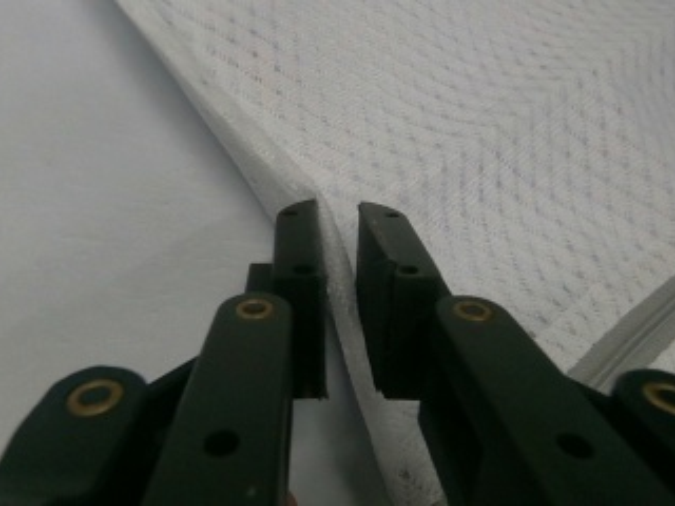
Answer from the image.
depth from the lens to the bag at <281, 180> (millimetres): 108
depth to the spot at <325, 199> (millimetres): 109
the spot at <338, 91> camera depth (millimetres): 131
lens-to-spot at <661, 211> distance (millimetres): 144
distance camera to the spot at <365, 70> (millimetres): 135
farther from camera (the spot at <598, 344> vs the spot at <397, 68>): spot at <397, 68>
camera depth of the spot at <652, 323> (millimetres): 121
